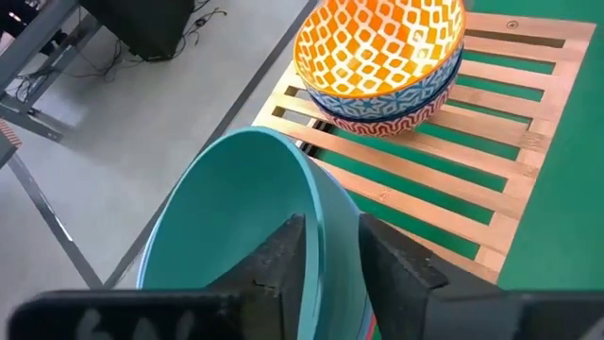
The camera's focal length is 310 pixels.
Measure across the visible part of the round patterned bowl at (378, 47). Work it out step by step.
Physical size ≈ 11.1 cm
Edge pixels: (293, 59), (457, 59)
Apparent size = 457 - 293 = 164 px
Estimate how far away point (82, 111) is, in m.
2.156
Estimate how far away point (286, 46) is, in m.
1.743
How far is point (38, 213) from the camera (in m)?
1.893
